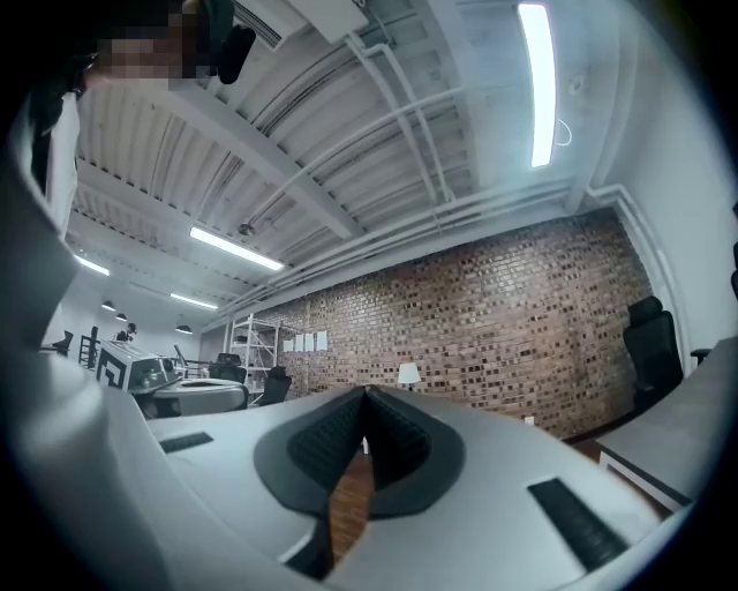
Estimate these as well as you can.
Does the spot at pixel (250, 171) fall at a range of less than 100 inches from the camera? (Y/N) Y
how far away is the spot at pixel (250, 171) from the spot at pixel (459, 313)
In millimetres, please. 2584
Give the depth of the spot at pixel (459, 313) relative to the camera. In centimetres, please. 167.3
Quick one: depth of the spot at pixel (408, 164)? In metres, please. 1.463
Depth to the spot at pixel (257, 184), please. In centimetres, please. 146.9
